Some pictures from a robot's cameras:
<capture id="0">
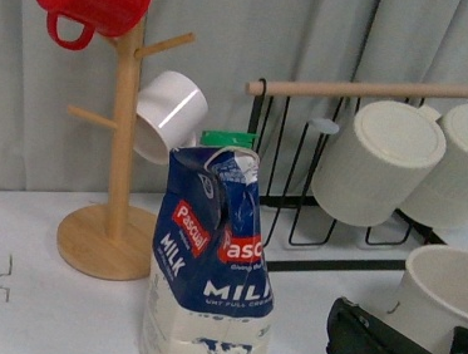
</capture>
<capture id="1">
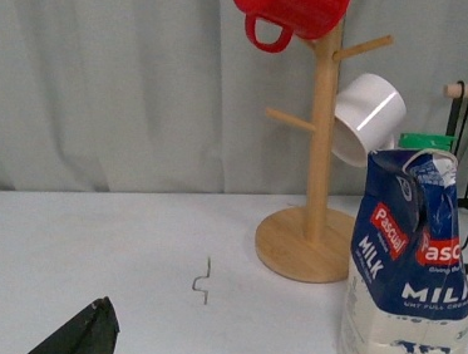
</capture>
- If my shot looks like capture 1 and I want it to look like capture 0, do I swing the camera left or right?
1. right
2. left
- 1
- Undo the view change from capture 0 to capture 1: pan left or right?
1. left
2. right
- 2
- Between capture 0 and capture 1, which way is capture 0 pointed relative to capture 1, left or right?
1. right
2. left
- 1
